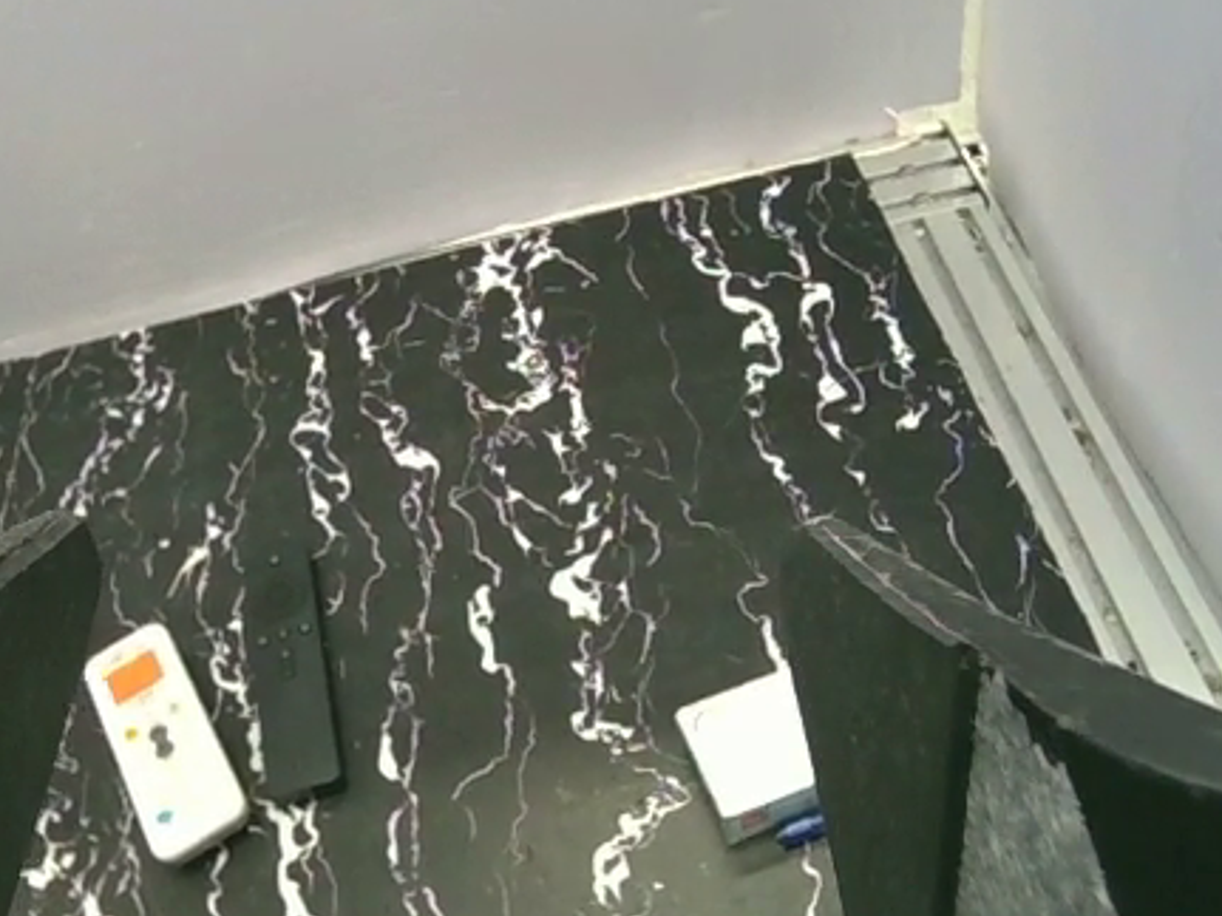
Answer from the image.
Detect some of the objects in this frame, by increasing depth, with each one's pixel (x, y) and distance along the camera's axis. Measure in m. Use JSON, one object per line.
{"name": "white box", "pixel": [749, 750], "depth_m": 0.544}
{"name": "white remote control", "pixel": [182, 786], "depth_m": 0.603}
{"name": "black remote control", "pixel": [287, 667], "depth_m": 0.651}

